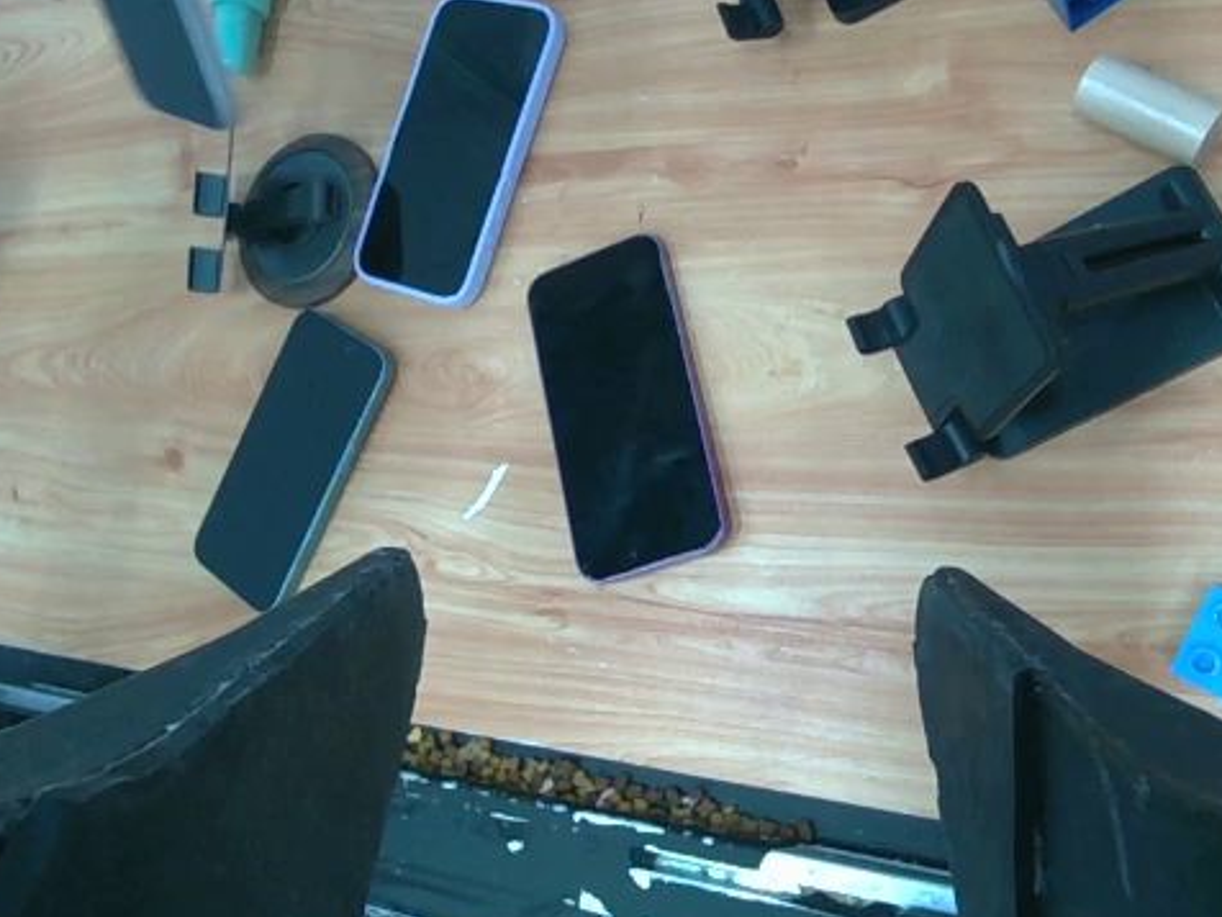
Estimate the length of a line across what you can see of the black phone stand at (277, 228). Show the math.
True span ~ 8.0 cm
Edges: (266, 295), (291, 146)
Span in the image = sqrt((291 - 266)**2 + (295 - 146)**2) = 151 px
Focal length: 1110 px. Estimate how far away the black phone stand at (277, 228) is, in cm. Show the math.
Depth = focal length * true span / span in the image = 1110 * 8.0 / 151 = 58.8 cm
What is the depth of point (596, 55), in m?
0.52
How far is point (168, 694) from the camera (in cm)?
9.4
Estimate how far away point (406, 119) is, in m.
0.55
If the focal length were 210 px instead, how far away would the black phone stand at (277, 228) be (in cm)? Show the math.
Depth = focal length * true span / span in the image = 210 * 8.0 / 151 = 11.1 cm
